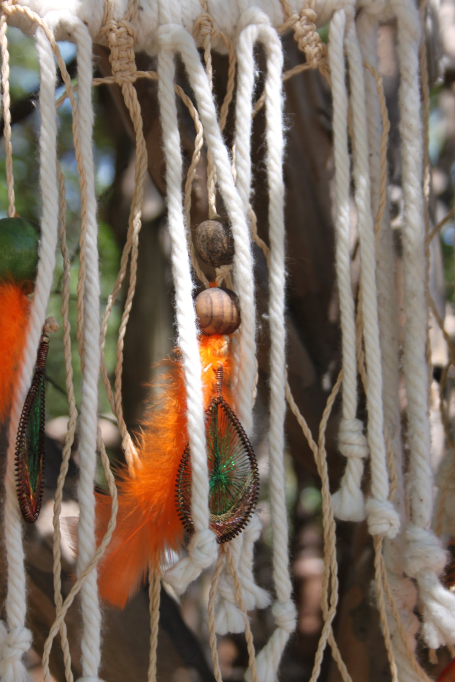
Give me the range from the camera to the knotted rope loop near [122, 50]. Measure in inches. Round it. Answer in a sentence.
The camera sees the knotted rope loop near [122, 50] at a depth of 13 inches.

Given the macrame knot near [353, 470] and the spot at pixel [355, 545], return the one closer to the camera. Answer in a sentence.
In the comparison between the macrame knot near [353, 470] and the spot at pixel [355, 545], the closer to the camera is the macrame knot near [353, 470].

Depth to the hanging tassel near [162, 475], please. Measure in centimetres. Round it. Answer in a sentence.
The range from the camera to the hanging tassel near [162, 475] is 33 centimetres.

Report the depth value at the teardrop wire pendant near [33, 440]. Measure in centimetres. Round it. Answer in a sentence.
The camera sees the teardrop wire pendant near [33, 440] at a depth of 32 centimetres.

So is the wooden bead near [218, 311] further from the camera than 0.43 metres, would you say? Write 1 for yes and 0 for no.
0

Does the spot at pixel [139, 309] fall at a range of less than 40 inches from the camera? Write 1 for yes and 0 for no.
1

